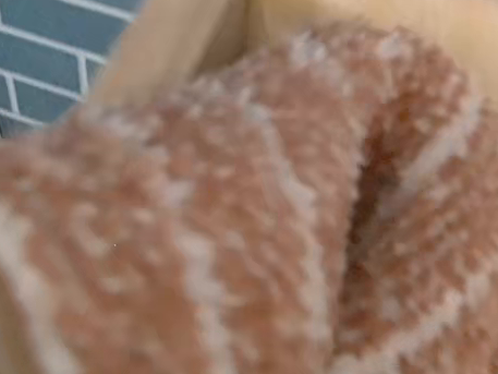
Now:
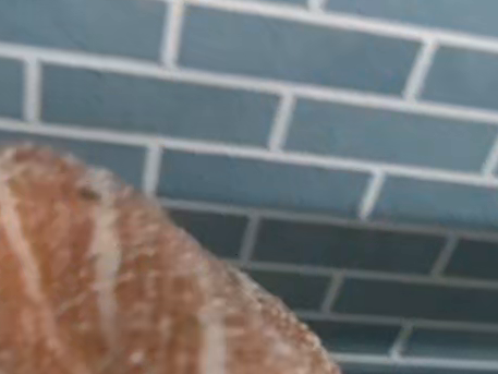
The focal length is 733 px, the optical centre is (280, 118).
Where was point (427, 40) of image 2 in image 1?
out of view
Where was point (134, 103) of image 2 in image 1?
out of view
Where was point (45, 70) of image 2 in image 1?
out of view
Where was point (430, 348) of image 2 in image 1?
out of view
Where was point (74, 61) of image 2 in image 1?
out of view
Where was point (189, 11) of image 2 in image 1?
out of view
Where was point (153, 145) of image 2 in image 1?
out of view
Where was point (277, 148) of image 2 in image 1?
out of view
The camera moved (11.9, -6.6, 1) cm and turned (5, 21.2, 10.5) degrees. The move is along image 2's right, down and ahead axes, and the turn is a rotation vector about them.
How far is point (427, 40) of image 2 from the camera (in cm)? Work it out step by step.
In image 1: out of view, so can't triangulate
Depth by eye ≈ 35.3 cm
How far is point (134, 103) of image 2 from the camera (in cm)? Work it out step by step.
In image 1: out of view, so can't triangulate
Depth by eye ≈ 36.2 cm
